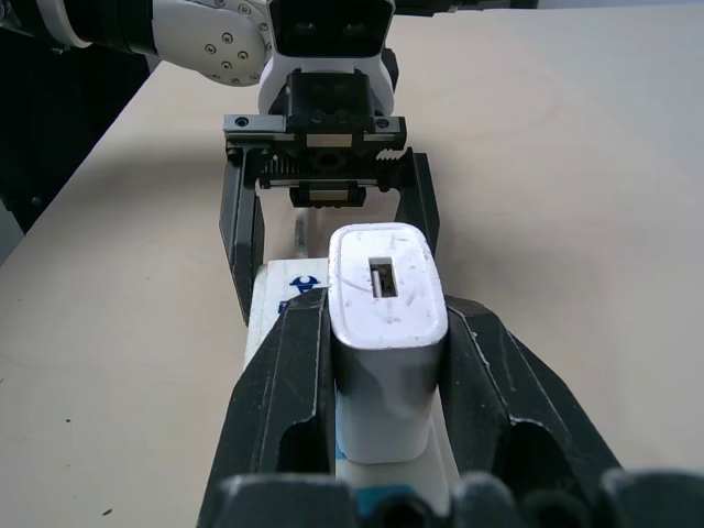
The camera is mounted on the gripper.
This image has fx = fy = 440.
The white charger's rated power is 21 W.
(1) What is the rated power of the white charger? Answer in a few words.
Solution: 21 W
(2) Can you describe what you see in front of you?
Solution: A white charger with a USB port is held between my dark gripper fingers. Behind it, another robot arm with a black gripper reaches toward a white object with blue markings, over a pale tabletop with a few small dark specks.
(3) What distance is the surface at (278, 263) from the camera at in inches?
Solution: 6.3 inches
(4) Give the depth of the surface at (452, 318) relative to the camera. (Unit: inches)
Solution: 3.2 inches
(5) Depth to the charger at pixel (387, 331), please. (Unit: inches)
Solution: 3.1 inches
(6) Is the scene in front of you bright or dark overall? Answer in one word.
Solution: Bright
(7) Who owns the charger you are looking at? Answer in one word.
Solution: Unknown
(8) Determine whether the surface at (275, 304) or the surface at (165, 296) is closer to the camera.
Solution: the surface at (275, 304)
